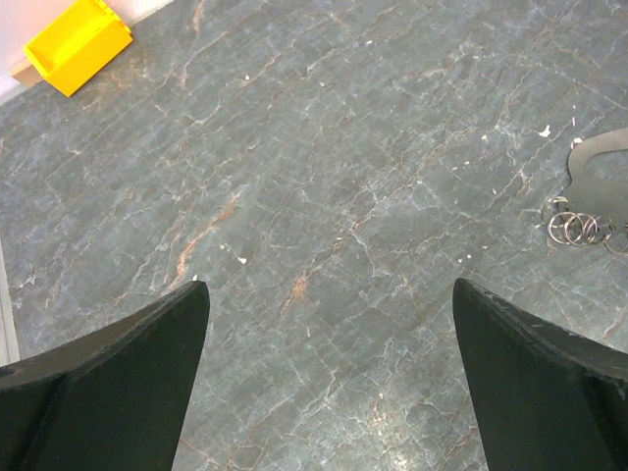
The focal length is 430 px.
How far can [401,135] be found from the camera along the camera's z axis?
0.36 m

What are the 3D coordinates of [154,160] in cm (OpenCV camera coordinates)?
(-15.6, -7.3, 42.3)

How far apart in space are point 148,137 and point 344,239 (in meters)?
0.23

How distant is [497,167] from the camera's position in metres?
0.33

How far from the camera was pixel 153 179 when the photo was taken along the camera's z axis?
41.7 centimetres

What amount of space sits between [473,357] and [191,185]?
1.083ft

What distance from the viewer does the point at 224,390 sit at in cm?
33.7

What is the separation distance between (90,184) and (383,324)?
324 mm

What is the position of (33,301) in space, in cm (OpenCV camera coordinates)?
(-26.6, 6.3, 41.4)

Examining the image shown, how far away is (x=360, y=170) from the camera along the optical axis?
1.177 ft

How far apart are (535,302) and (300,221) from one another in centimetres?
19.1

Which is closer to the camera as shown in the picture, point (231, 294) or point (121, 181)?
point (231, 294)

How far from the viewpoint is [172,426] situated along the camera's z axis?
11.8 centimetres

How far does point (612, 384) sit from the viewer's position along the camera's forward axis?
2.50 inches

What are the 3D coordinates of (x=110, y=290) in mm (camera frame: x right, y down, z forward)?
(-185, 51, 393)

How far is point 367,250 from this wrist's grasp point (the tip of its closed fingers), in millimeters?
192

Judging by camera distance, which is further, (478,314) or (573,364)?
(478,314)

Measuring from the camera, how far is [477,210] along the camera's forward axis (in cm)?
32.2

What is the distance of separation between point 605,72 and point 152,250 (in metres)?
0.41

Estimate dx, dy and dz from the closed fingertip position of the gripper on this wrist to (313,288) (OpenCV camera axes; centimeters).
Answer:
(-0.5, 2.4, 19.1)

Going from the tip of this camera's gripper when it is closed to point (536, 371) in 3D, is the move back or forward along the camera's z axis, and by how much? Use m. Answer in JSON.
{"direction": "back", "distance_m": 0.063}

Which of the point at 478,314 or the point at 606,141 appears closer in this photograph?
the point at 478,314

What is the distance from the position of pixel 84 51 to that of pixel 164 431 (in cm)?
47.1

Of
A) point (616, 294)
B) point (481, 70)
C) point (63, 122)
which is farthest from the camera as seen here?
point (63, 122)

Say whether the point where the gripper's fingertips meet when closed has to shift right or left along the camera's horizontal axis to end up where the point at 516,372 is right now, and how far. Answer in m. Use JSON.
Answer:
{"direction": "right", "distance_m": 0.042}

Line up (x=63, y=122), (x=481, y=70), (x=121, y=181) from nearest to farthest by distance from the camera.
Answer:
(x=481, y=70), (x=121, y=181), (x=63, y=122)

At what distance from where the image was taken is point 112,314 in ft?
1.26
